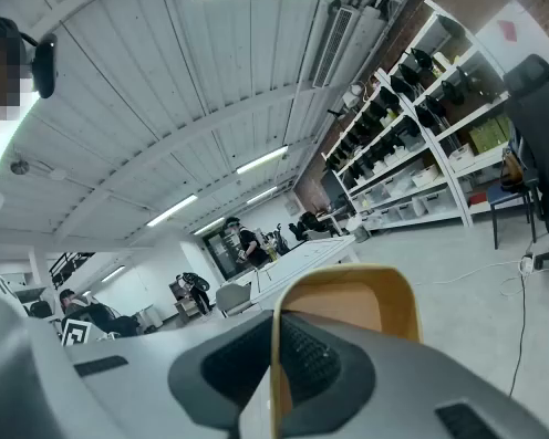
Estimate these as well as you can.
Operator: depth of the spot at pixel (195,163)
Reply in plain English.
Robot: In camera coordinates, the spot at pixel (195,163) has a depth of 9.9 ft.
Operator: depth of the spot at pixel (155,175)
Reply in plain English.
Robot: In camera coordinates, the spot at pixel (155,175) has a depth of 8.6 ft.
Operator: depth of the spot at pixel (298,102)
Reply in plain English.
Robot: In camera coordinates, the spot at pixel (298,102) has a depth of 9.4 ft.
